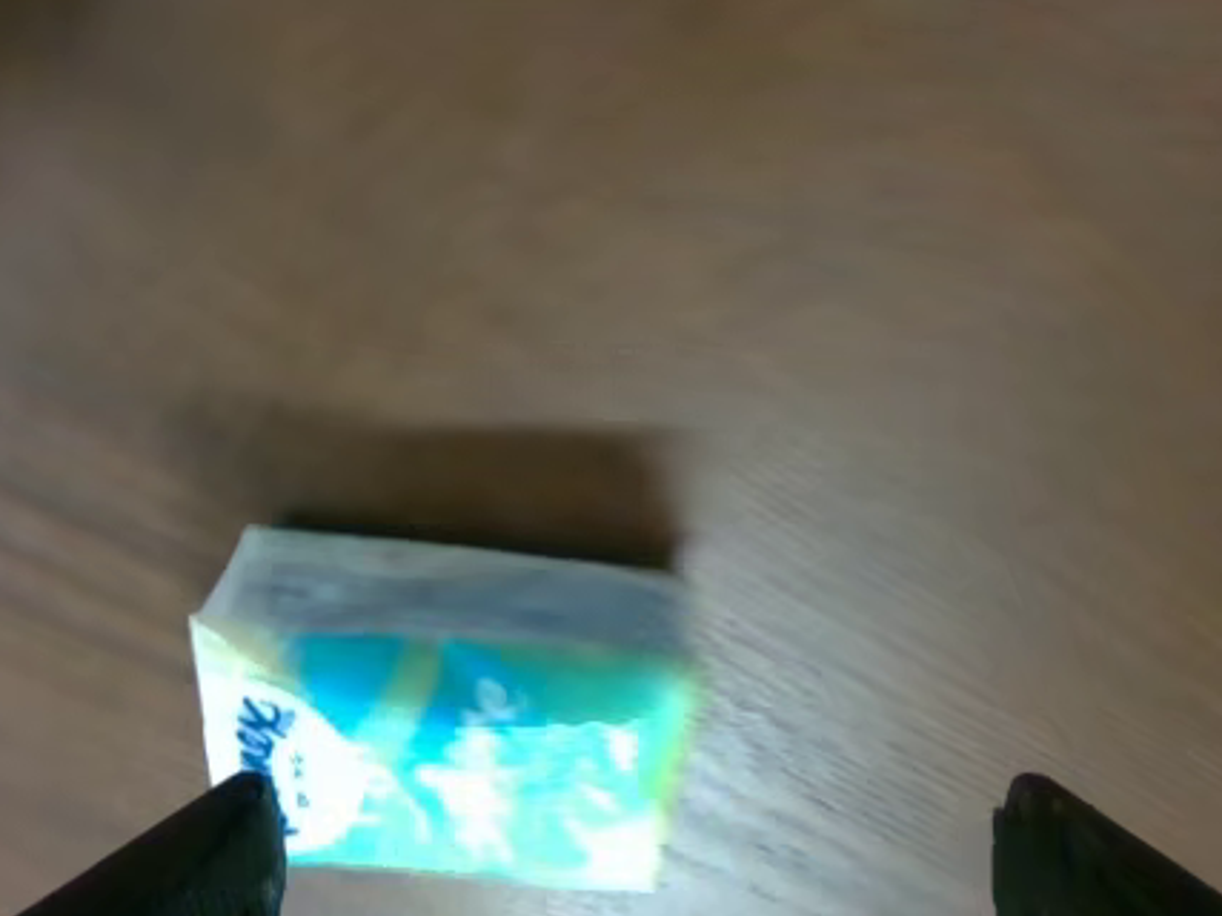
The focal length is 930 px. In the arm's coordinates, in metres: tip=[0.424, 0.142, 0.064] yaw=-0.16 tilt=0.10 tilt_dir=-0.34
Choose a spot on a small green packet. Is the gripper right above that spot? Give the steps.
Small green packet: at (450, 711)
Where the gripper would land: (592, 519)
Offset right in the image ≈ -0.021 m
Offset up in the image ≈ -0.013 m
Image right, in the arm's axes = (cos(yaw), sin(yaw)) = (cos(-0.16), sin(-0.16)) = (0.987, -0.159)
Image up, in the arm's axes = (-sin(yaw), cos(yaw)) = (0.159, 0.987)
Move = offset right * image right + offset up * image up = -0.021 * (0.987, -0.159) + (-0.013) * (0.159, 0.987) = (-0.023, -0.009) m
New position = tip + move = (0.424, 0.142) + (-0.023, -0.009) = (0.401, 0.133) m
Length of the move = sqrt((-0.023)^2 + (-0.009)^2) = 0.025 m
Lined up (within 0.02 m)? 0.025 >= 0.02, so no
